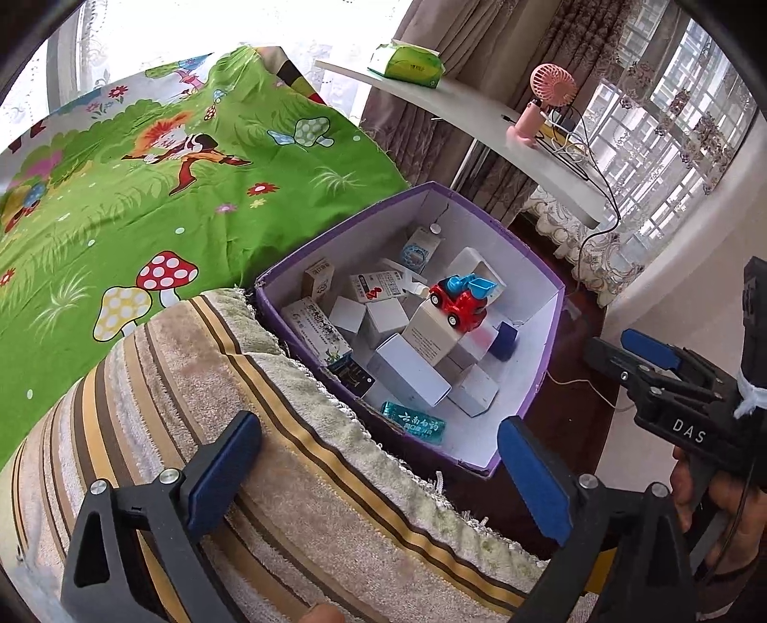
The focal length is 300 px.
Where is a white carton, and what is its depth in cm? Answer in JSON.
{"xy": [431, 336], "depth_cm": 28.6}
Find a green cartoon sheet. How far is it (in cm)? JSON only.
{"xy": [144, 192], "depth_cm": 25.1}
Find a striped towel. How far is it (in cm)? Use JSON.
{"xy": [287, 455], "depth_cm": 10.2}
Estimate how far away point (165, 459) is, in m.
0.080
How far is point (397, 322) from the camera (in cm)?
32.6
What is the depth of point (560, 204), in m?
1.270
